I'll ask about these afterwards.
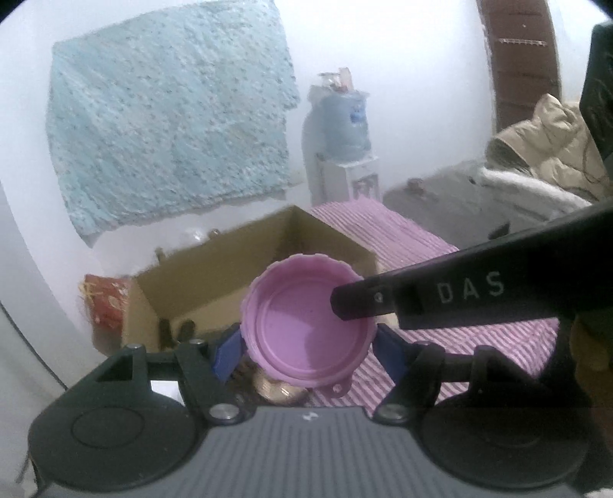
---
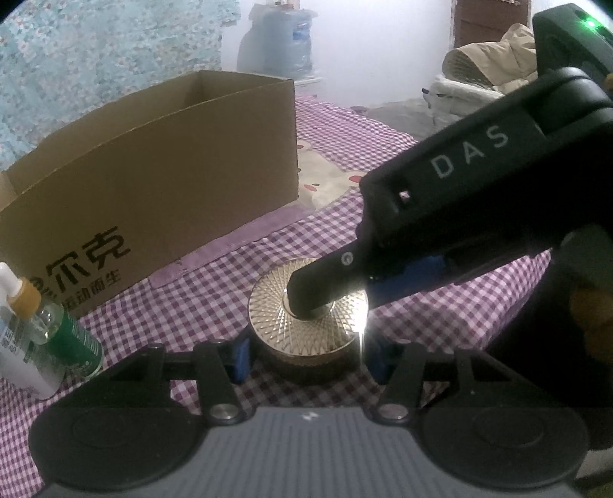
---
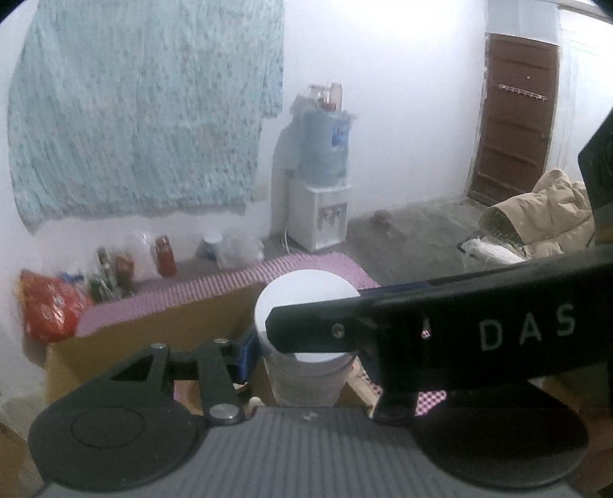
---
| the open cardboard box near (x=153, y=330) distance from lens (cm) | 32 |
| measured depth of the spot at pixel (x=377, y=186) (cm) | 192 |
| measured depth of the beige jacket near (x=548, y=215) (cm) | 59 |
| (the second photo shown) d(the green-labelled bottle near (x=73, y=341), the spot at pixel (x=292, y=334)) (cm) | 13 |
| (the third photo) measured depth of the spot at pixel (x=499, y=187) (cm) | 234 |
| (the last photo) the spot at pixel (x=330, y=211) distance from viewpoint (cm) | 150 |
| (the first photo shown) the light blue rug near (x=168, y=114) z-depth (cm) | 117 |
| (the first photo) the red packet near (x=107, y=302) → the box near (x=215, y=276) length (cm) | 73 |
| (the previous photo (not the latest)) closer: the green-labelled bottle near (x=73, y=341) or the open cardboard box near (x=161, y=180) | green-labelled bottle |
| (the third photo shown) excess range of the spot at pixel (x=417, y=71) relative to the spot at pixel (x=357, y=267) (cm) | 102 |
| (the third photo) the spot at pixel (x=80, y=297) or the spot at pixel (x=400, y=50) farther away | spot at pixel (x=400, y=50) |
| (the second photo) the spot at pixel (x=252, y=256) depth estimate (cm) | 21 |
